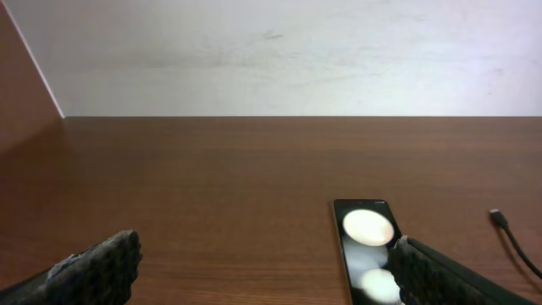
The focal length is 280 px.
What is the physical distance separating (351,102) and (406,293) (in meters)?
0.54

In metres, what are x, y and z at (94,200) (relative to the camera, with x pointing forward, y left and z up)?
(0.391, 0.254, -0.068)

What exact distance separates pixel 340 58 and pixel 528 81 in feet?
1.26

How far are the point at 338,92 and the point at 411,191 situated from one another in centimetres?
28.1

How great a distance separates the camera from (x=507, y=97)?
1.864ft

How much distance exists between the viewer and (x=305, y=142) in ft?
1.69

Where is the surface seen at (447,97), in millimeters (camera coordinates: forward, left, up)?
(578, -373, 117)

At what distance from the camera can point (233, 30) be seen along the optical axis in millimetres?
542

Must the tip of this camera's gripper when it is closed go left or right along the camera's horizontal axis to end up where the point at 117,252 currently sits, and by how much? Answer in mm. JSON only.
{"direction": "left", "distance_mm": 46}

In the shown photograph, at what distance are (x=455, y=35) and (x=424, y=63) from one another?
68mm

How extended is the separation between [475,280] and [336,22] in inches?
21.24

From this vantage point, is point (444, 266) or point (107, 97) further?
point (107, 97)

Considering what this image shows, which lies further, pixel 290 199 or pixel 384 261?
pixel 290 199

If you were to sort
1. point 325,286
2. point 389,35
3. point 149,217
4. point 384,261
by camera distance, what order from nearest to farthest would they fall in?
point 325,286 → point 384,261 → point 149,217 → point 389,35

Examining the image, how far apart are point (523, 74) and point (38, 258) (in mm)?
846

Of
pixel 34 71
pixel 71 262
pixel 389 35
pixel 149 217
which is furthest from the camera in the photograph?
pixel 34 71

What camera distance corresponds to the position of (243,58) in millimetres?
567

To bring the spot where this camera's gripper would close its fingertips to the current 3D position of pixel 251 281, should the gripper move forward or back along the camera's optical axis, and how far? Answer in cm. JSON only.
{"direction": "forward", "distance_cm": 17.7}

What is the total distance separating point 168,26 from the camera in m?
0.55

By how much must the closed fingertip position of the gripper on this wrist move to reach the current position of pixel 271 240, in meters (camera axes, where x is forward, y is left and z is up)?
(0.222, -0.001, -0.067)

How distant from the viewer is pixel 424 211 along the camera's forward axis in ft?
1.14

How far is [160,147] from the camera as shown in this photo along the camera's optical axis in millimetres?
519

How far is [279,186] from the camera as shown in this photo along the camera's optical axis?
1.320 feet

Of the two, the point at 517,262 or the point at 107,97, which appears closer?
the point at 517,262

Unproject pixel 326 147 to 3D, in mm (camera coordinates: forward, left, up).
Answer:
(496, -99, 9)

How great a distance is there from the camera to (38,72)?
615mm

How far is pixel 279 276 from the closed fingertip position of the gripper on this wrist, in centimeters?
20.3
